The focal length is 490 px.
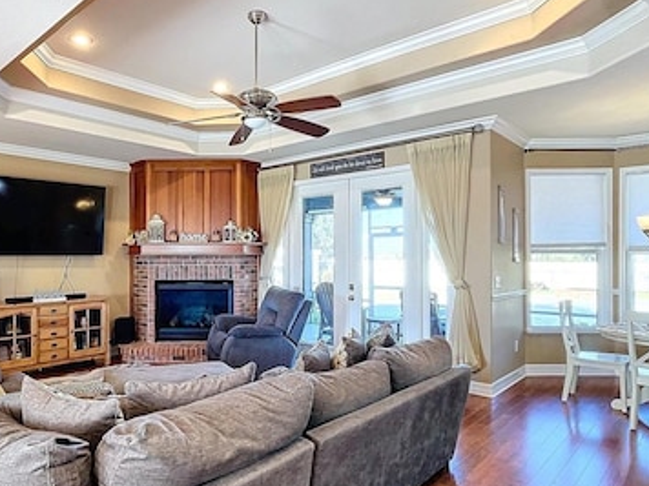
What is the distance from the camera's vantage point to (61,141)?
5.02 m

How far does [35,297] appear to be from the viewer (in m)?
5.12

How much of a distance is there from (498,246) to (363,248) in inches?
55.5

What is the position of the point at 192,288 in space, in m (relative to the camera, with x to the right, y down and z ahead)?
(-1.85, 0.63, 6.44)

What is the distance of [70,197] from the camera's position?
5.58m

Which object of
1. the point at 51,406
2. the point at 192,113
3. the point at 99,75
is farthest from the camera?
the point at 192,113

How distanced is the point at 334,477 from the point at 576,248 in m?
4.94

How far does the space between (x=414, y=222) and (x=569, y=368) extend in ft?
6.43

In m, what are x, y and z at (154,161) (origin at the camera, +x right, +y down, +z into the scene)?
(-2.30, -1.09, 6.18)

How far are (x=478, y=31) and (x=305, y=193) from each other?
2.89 metres

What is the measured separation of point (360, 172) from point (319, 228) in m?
0.91

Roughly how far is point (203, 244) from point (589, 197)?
4.53 m

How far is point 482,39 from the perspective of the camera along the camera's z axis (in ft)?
13.3

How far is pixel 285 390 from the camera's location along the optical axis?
6.32 feet

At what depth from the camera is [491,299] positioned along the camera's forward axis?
16.6ft

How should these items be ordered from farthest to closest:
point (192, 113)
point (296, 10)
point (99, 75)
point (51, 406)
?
point (192, 113) → point (99, 75) → point (296, 10) → point (51, 406)

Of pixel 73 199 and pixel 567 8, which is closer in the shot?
pixel 567 8

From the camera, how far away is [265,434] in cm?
173

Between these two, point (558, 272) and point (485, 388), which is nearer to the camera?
point (485, 388)

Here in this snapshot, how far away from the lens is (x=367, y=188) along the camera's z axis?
5.89 meters

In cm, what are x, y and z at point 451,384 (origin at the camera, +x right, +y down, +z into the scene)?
(71, 84, 304)

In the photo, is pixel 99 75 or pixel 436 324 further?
pixel 436 324

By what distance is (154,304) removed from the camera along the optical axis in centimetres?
625
